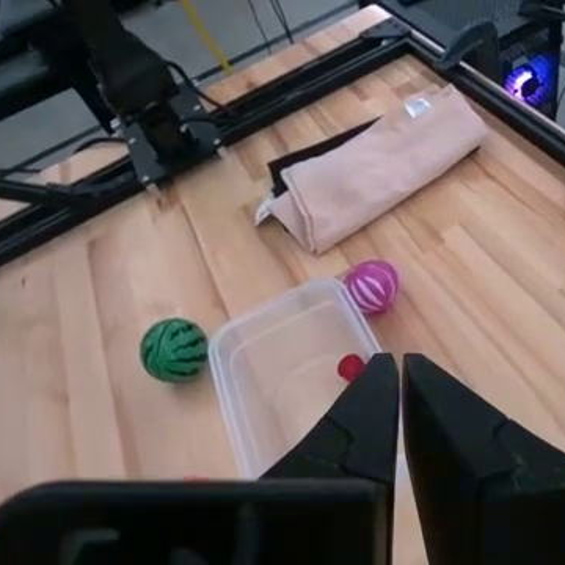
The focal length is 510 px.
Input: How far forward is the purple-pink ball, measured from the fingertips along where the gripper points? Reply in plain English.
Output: Roughly 33.8 cm ahead of the tips.
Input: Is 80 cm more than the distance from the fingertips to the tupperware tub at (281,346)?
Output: yes
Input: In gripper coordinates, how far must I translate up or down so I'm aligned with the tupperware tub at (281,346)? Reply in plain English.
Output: Shift 14.9 cm down.
